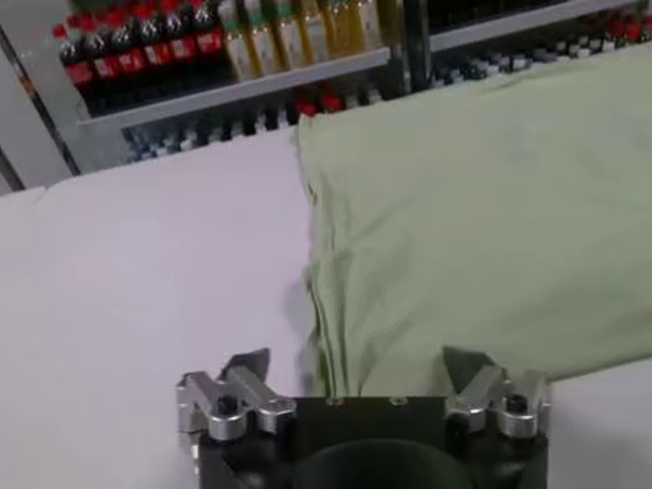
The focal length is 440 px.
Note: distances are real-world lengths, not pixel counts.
The distance from the spot at (213, 351) to the spot at (52, 403) is 10.6cm.
Of the spot at (52, 319) and the spot at (315, 149), nearest the camera position is the spot at (52, 319).
Along the camera's viewing axis, the spot at (52, 403) is 27.7cm out.
Ranking the spot at (446, 335) and the spot at (76, 64) by depth, the farther comes out as the spot at (76, 64).
The z-distance from the camera to the spot at (213, 351) is 28.5cm.
